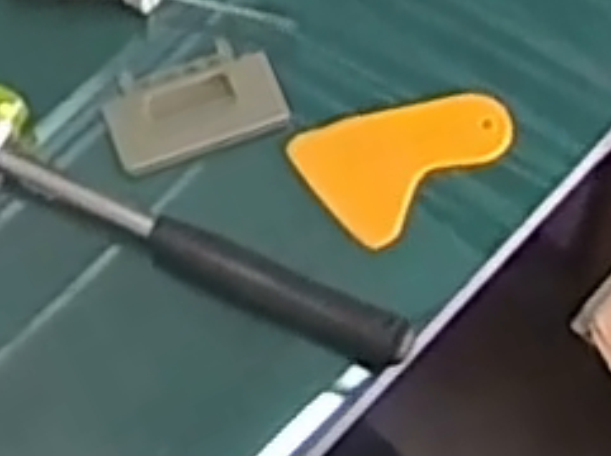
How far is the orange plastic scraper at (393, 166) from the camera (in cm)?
70.6
